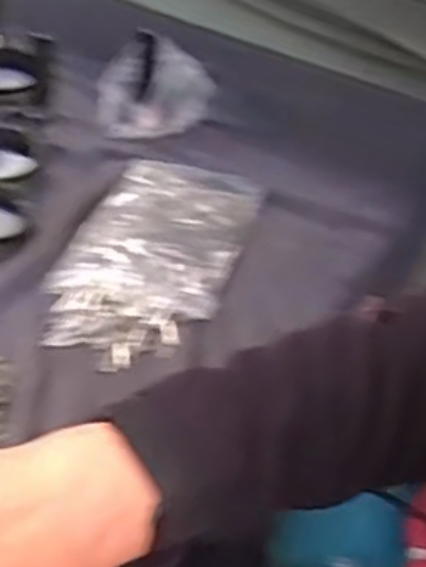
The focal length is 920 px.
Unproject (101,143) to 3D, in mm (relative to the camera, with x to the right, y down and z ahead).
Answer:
(-94, -117, 766)

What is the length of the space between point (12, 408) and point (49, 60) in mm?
416

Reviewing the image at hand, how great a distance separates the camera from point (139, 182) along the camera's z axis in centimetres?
72.3

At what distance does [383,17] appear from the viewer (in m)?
0.779

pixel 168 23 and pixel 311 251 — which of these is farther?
pixel 168 23

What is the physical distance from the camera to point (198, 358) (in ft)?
1.960

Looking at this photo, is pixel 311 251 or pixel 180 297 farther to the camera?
pixel 311 251

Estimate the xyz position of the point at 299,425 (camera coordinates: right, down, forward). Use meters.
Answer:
(0.034, 0.057, 0.375)

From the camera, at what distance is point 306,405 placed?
378 millimetres

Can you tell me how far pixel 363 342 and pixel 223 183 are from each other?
34.8 centimetres

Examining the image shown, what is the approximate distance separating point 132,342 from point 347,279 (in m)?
0.174

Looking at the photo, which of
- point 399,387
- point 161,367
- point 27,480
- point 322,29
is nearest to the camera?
point 27,480

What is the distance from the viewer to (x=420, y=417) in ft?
1.278

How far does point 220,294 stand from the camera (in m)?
0.626

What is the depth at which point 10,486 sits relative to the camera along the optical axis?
33.9 centimetres

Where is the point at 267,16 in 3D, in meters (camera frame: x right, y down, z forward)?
(0.054, -0.269, 0.927)

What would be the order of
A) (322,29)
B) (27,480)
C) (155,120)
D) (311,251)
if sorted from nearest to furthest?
(27,480) < (311,251) < (155,120) < (322,29)

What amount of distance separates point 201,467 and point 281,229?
0.365 meters

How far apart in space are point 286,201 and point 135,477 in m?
0.407

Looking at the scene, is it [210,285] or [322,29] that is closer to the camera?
[210,285]

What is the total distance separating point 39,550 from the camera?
0.329m

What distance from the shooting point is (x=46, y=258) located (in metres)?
0.646

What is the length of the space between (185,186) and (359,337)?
1.132 feet
